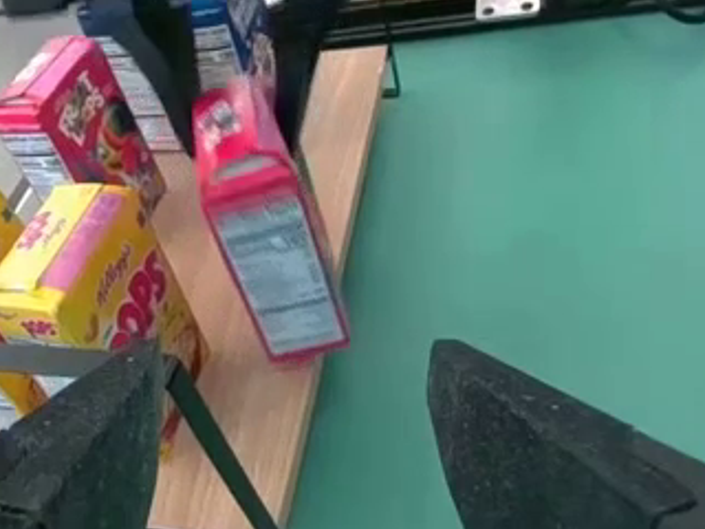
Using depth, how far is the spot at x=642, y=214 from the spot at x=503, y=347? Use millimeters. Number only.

127

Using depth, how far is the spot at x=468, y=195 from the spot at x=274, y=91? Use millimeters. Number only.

222

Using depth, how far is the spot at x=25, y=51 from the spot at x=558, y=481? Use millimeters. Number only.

3112

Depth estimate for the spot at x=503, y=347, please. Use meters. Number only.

0.411

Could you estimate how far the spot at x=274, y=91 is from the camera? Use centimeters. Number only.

30.5

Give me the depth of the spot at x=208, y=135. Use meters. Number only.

0.290

